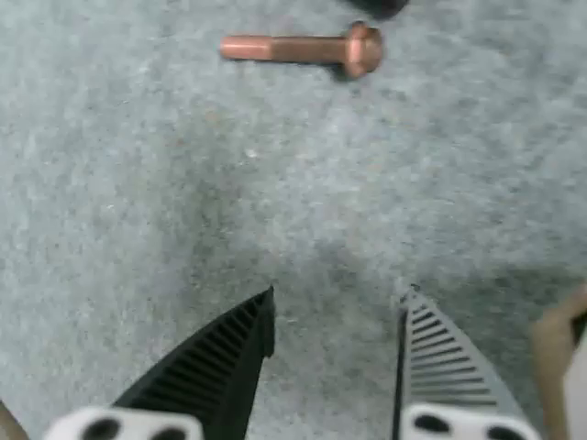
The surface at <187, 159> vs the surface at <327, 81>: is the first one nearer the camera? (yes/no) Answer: no
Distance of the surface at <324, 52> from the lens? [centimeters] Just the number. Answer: 15.7
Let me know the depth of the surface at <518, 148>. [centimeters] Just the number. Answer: 14.3
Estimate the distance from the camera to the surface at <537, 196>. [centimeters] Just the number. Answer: 14.5
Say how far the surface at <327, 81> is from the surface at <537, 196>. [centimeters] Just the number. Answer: 8.8
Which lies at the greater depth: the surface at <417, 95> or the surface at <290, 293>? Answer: surface at <290, 293>
